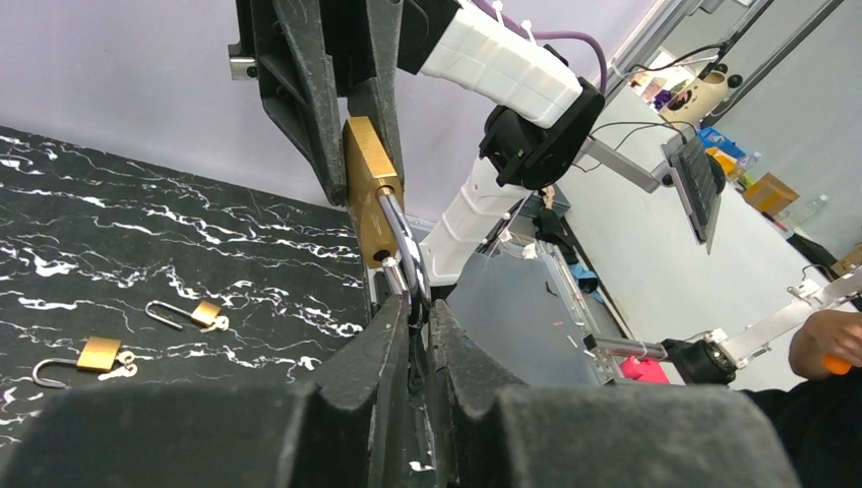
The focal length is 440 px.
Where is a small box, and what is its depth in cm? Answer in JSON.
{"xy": [771, 195], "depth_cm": 209.6}
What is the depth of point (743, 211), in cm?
214.6
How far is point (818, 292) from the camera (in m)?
0.872
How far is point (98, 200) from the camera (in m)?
0.615
